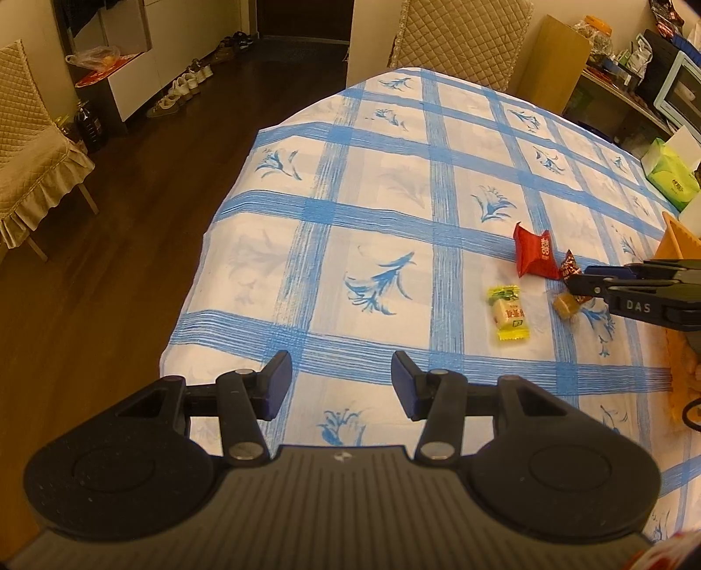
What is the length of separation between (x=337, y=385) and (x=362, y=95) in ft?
1.235

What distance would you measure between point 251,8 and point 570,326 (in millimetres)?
3211

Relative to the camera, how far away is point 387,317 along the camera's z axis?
0.761 ft

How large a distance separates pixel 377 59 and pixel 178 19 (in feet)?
4.832

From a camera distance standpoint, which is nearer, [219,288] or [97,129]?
[219,288]

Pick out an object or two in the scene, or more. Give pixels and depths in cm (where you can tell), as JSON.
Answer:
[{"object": "green tissue box", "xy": [670, 176]}, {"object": "red packet", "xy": [535, 257], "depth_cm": 23.9}, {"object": "brown candy", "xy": [565, 303], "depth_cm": 23.6}]

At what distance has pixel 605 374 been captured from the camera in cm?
21.4

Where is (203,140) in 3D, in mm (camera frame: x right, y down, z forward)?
(-723, -714, 1490)

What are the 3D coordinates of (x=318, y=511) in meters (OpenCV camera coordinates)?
(-0.004, 0.039, 0.044)

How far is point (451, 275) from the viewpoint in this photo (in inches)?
10.02

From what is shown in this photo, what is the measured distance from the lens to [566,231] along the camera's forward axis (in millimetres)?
299

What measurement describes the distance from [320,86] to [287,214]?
1.982 meters

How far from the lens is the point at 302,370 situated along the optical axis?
20.7 centimetres

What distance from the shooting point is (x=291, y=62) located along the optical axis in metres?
2.066

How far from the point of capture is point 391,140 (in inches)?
13.54

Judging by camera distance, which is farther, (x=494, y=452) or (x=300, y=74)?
(x=300, y=74)

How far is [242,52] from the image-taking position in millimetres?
2158
